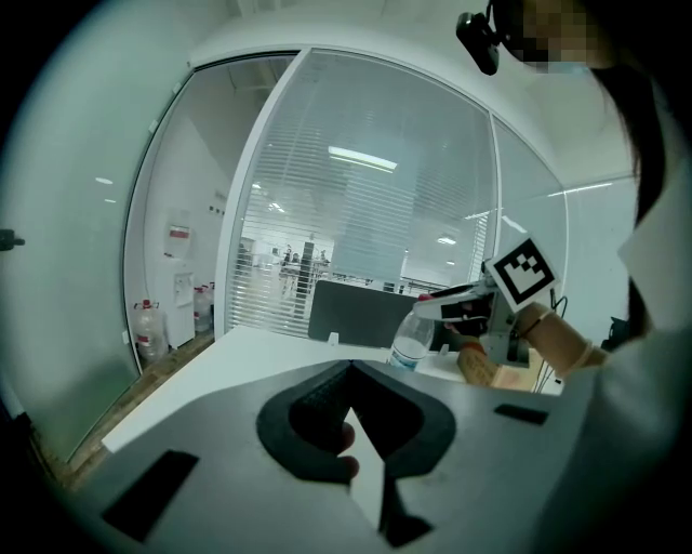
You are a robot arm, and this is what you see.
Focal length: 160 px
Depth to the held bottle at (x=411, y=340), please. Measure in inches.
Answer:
About 9.2in
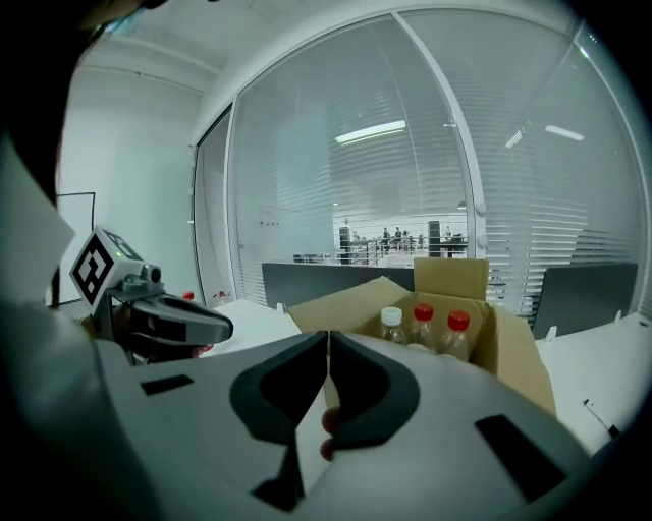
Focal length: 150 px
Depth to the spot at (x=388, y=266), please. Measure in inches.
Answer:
About 20.5in
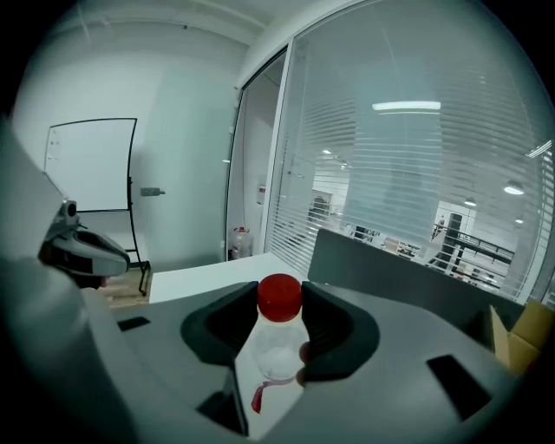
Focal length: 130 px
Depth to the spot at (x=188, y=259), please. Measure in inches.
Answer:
About 52.3in
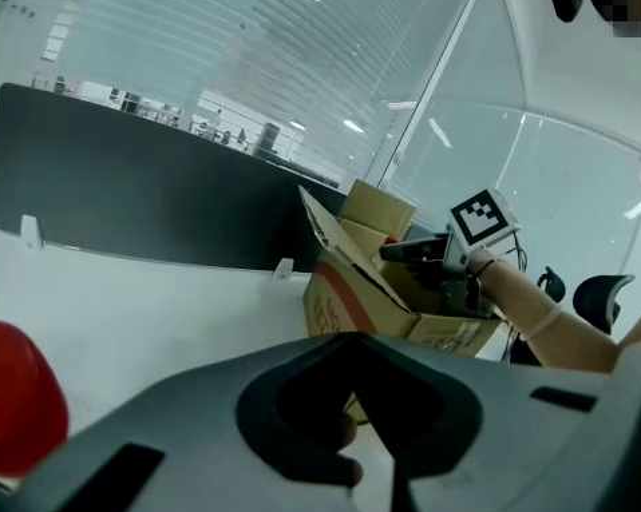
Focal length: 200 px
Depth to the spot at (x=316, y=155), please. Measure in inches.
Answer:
About 18.1in
